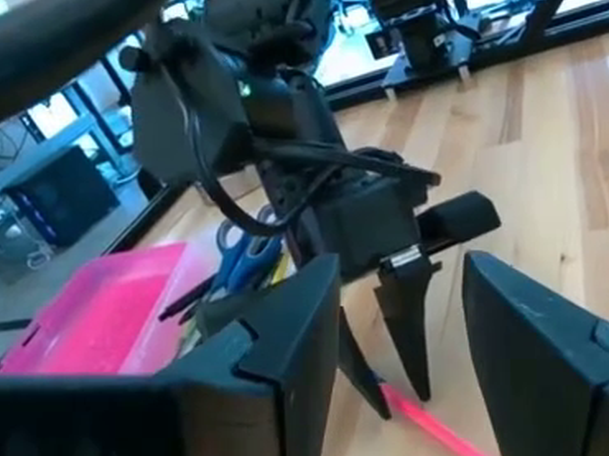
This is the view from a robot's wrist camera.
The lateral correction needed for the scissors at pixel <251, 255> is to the left.
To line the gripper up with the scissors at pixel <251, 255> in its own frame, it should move 103 millimetres left and 162 millimetres down.
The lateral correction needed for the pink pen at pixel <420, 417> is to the right.
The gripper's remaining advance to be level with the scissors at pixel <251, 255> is 323 millimetres.
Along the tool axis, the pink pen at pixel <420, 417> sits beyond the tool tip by 143 millimetres.
